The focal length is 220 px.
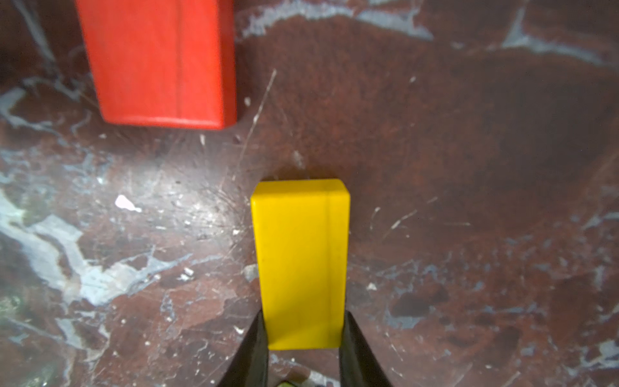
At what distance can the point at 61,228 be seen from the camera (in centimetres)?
7.9

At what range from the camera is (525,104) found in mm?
69

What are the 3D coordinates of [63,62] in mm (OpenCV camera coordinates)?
(-68, -35, 62)

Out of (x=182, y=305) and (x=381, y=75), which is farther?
(x=182, y=305)

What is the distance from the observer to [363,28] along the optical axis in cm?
6.1

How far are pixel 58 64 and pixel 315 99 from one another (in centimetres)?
7.4

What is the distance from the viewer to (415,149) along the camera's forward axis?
73 mm

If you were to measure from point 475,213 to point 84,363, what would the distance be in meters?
0.184

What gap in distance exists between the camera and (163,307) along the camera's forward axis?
0.093 m

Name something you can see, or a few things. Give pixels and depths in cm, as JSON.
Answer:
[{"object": "yellow block", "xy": [300, 261], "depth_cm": 7.1}, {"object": "red block", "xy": [157, 60], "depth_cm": 5.0}]

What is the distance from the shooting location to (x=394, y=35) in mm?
62

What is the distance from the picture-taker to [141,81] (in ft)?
0.167

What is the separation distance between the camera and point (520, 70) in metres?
0.066

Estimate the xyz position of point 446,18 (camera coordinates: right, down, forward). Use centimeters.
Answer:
(4.0, -4.6, 6.1)

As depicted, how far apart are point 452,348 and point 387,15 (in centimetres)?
13.6

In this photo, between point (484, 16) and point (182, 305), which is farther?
point (182, 305)
